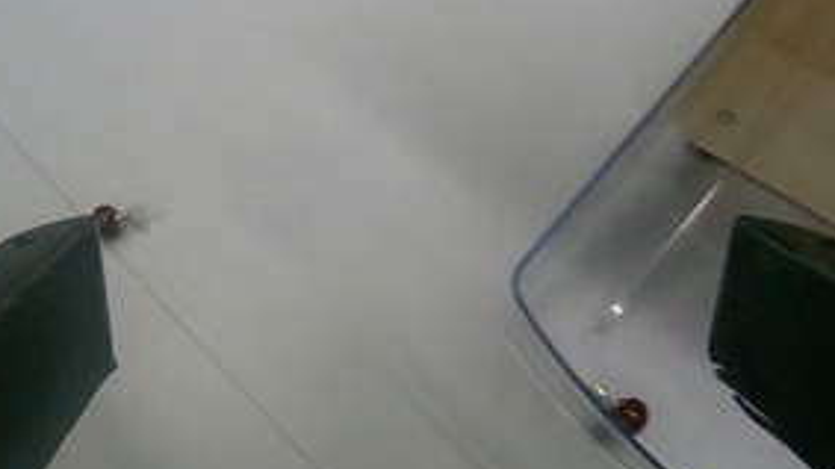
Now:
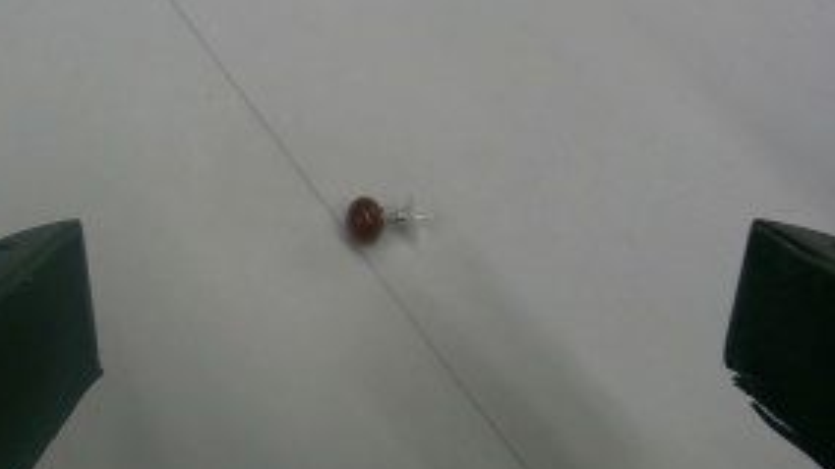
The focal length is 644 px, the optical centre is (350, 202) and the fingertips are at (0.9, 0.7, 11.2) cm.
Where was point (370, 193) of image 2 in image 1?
[115, 203]
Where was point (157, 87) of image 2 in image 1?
out of view
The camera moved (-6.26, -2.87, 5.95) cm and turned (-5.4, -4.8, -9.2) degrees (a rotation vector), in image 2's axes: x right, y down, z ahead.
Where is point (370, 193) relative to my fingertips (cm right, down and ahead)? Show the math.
In image 1: (115, 203)
Lens distortion: small
With the camera's turn undone = (115, 203) rotated by (5.4, 4.8, 9.2) degrees = (180, 110)
Disparity in x = 180 - 370 = -190 px
Pixels from centre = 180 - 350 = -170 px
Depth = (focal length × move right - pixels from centre × move ahead) / disparity = (644 × (-6.26) - (-170) × 5.95) / (-190) = (-4031.44 - (-1011.5)) / (-190) = -3019.94 / (-190) = 15.9 cm
Right of the camera = (x - centre x) × depth / focal length = (370 - 350) × 15.9 / 644 = 0.5 cm
Down from the camera = (y - centre y) × depth / focal length = (193 - 202) × 15.9 / 644 = -0.2 cm
Offset = (right, down, depth) - fingertips = (0.5, -0.2, 15.9) - (0.9, 0.7, 11.2) = (-0.4, -0.9, 4.7) cm
Between the fingers? no
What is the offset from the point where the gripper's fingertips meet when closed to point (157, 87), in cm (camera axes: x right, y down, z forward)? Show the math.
In image 1: out of view, so can't triangulate
Depth by eye ≈ 17.7 cm
Right of the camera = (x - centre x) × depth / focal length = (157 - 350) × 17.7 / 644 = -5.3 cm
Down from the camera = (y - centre y) × depth / focal length = (87 - 202) × 17.7 / 644 = -3.2 cm
Offset = (right, down, depth) - fingertips = (-5.3, -3.2, 17.7) - (0.9, 0.7, 11.2) = (-6.2, -3.9, 6.5) cm
Between the fingers? no
